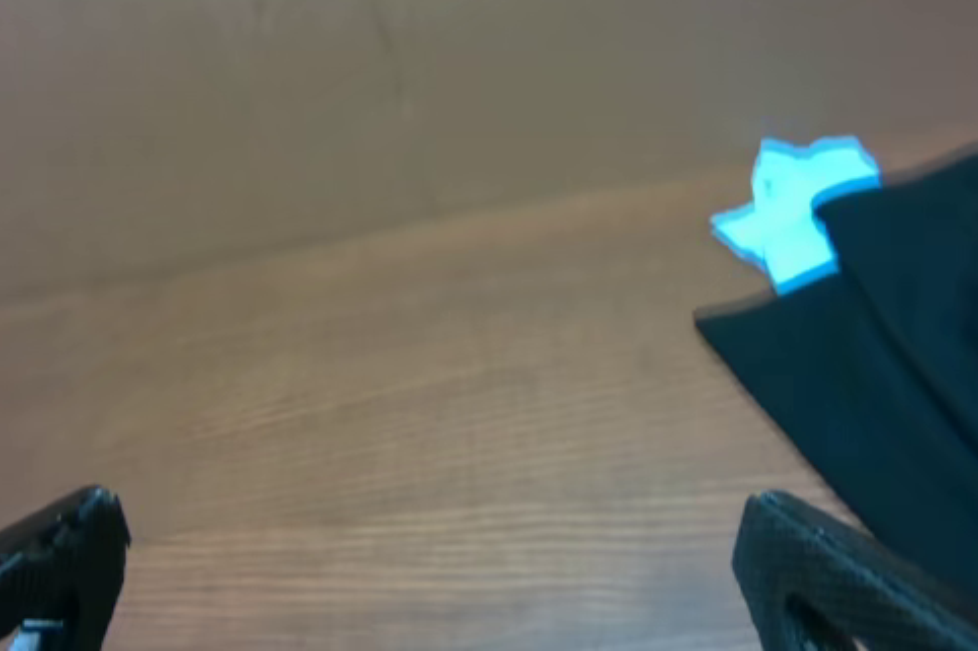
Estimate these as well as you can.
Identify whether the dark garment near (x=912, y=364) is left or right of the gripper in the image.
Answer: Right.
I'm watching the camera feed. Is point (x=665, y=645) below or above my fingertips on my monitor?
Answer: Below.
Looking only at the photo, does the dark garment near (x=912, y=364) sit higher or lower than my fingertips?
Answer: Higher.
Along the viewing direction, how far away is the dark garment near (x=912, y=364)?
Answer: 37.2 centimetres.
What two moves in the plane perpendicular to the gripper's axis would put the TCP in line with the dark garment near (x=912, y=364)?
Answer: 27.3 centimetres right; 12.5 centimetres down.
